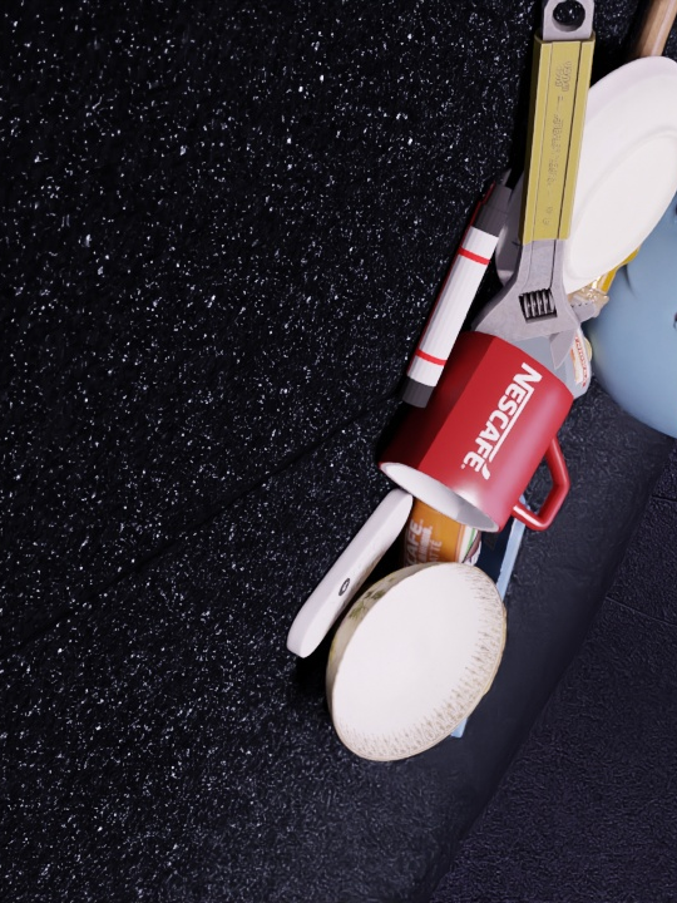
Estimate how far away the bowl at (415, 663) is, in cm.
79.2
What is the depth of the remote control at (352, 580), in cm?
75.1
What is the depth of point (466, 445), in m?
0.684
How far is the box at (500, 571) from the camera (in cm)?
99.5
